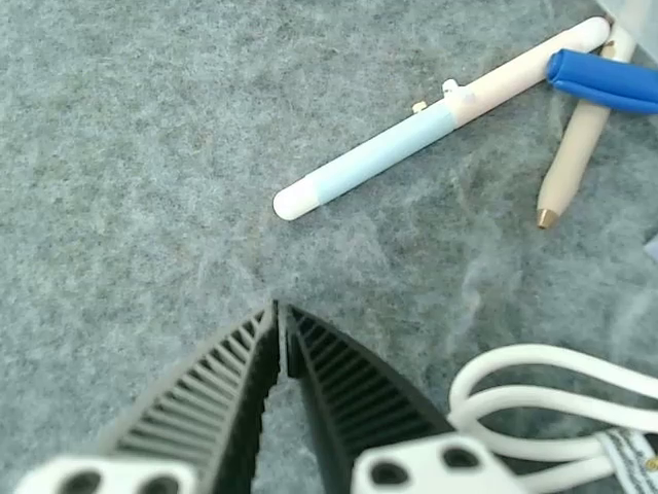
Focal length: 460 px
**Question:** How far into the scene is the spot at (422,345), counting from the camera (m)? Tell me briefly.
**Answer:** Around 0.149m.

**Question:** Depth-wise, which is further back, the spot at (41,151) or the spot at (587,428)? Tell me briefly.
**Answer:** The spot at (41,151) is the more distant one.

**Question:** Find which of the spot at (165,89) and the spot at (371,230) lies farther from the camera. Tell me briefly.
**Answer:** Looks like the spot at (165,89).

**Question:** How far away from the viewer does the spot at (202,170) sit (m)? Tell me briefly.
**Answer:** The camera is 0.180m from the spot at (202,170).

**Question:** How far into the scene is the spot at (113,114), counting from the camera (m)? Tell me briefly.
**Answer:** Maybe 0.192m.

**Question:** Kindly provide the distance between the spot at (422,345) and the spot at (41,151). Report lengths in m. Tell me briefly.
**Answer:** It comes to 0.169m.

